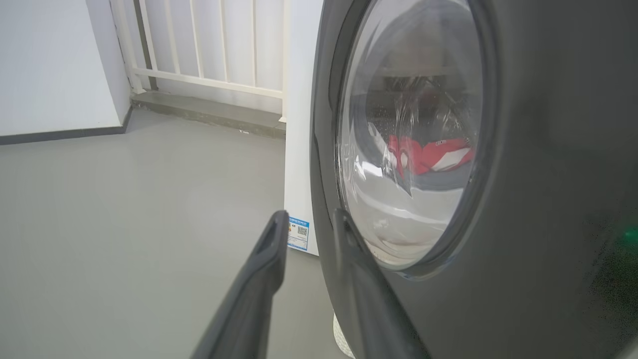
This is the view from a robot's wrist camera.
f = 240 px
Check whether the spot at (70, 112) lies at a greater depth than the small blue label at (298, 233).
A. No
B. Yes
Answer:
B
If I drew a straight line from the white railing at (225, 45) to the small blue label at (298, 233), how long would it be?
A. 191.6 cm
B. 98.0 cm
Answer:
B
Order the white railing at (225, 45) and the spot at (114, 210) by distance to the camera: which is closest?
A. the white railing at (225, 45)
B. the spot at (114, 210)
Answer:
B
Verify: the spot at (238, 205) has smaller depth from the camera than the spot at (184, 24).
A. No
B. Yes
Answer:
B
